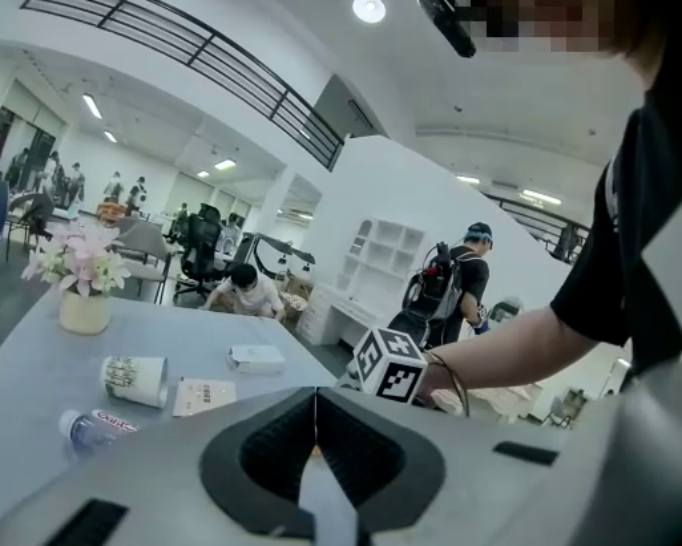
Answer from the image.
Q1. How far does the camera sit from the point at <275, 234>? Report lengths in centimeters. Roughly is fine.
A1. 710

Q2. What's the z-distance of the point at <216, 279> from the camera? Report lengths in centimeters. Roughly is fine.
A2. 211

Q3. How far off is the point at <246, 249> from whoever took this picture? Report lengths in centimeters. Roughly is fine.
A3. 240

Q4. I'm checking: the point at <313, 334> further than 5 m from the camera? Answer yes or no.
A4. No.

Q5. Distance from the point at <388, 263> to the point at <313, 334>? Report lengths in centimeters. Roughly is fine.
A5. 134

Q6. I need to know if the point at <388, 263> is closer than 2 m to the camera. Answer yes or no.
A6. No.

